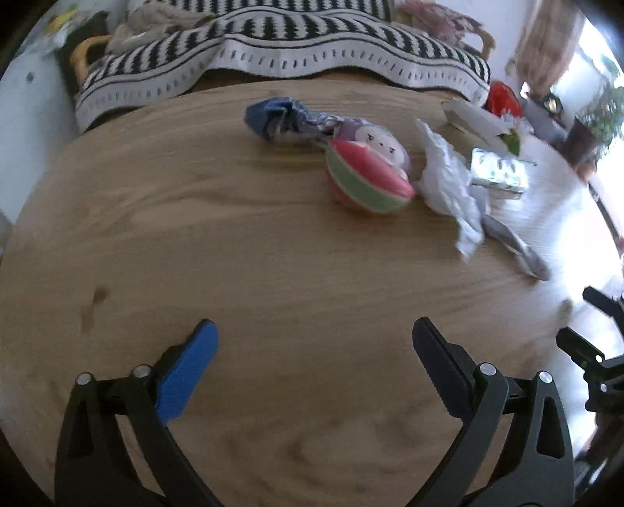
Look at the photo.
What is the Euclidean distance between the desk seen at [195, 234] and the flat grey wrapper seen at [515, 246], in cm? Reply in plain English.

About 24.0 cm apart.

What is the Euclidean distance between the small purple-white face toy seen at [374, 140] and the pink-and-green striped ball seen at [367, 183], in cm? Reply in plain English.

About 3.7 cm apart.

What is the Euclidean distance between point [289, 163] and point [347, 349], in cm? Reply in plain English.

About 13.9 cm apart.

